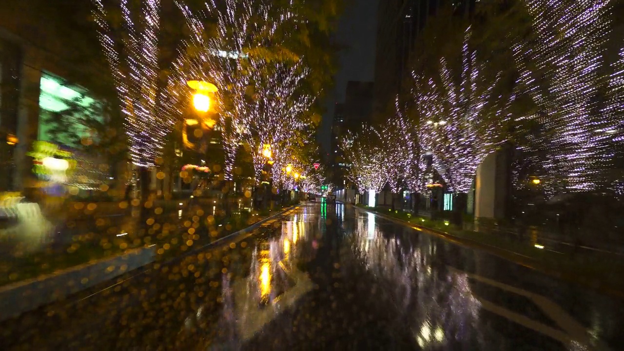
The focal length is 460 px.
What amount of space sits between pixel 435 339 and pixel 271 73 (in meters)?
12.7

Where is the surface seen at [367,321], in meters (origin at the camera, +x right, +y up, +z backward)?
(0.77, -2.03, -6.32)

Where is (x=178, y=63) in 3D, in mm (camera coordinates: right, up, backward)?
(-3889, 3277, -13289)

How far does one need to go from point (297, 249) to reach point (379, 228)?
35.1ft

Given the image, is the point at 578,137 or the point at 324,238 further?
the point at 324,238

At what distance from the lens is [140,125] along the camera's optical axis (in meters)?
12.5

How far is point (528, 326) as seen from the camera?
635 centimetres

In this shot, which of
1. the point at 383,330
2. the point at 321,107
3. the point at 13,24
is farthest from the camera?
the point at 321,107

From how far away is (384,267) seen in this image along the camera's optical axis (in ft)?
35.8

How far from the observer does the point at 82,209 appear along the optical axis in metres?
13.3

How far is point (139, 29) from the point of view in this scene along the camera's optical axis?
35.5ft

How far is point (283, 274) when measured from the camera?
9828 millimetres

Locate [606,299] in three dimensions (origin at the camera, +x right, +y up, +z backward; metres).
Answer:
(5.55, -2.34, -8.59)

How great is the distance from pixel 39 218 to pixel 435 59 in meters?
18.0

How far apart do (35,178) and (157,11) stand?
5.75 meters

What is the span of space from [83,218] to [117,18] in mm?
6325

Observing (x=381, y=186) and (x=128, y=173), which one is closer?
(x=128, y=173)

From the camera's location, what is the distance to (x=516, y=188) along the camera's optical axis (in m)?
26.2

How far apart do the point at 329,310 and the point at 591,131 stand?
10.9m

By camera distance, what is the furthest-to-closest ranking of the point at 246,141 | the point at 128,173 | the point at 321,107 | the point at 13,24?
1. the point at 246,141
2. the point at 321,107
3. the point at 128,173
4. the point at 13,24

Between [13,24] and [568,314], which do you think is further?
[13,24]

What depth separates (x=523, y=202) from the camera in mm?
24953

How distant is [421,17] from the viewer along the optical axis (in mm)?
43531
